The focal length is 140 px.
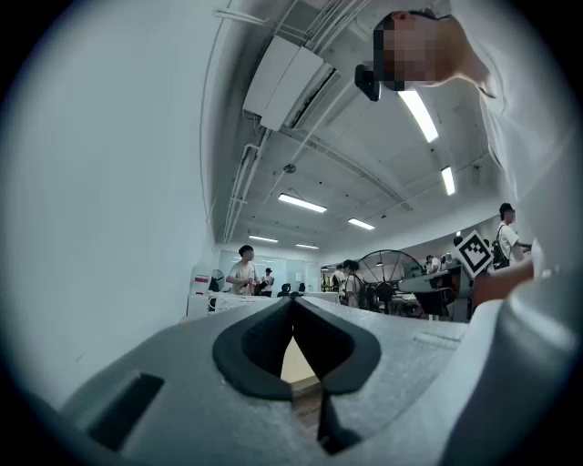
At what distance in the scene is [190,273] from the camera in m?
1.71

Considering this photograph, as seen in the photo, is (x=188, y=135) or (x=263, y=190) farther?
(x=263, y=190)

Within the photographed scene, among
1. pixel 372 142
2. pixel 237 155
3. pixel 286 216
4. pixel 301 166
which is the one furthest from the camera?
pixel 286 216

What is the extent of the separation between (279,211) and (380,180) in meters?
3.59

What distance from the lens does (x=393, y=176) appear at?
2.89 m

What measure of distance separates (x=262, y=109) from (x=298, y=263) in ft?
19.99

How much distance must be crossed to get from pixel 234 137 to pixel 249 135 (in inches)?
15.36

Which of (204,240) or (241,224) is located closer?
(204,240)

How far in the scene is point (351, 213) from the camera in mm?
5046

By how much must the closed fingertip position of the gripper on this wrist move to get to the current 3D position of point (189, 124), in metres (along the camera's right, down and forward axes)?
(-0.655, -0.714, 0.502)

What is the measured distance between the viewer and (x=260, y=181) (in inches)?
143.66

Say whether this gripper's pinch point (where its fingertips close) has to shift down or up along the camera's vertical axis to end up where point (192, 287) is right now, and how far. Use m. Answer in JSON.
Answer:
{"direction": "down", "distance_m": 0.813}

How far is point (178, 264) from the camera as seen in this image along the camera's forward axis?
1.14 metres

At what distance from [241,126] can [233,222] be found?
8.730 ft

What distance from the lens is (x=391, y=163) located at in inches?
100.55

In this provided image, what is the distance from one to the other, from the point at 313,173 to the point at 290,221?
3.03 metres

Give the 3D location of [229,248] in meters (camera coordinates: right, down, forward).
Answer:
(-2.782, 0.852, 5.732)

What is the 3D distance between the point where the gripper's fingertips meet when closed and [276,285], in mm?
6367

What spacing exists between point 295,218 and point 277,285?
3.10 m

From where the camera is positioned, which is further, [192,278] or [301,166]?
[301,166]

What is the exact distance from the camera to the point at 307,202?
9.980ft

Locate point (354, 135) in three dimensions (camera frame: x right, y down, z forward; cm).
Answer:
(115.8, -173.1, 210.7)

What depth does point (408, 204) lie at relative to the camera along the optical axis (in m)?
3.87

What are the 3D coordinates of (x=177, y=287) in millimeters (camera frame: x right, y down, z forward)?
(-1190, 608, 1114)

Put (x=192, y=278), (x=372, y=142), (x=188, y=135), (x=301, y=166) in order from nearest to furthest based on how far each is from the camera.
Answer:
(x=188, y=135), (x=192, y=278), (x=372, y=142), (x=301, y=166)

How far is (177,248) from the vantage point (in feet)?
3.43

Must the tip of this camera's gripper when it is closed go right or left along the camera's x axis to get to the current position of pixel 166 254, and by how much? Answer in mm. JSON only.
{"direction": "left", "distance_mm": 950}
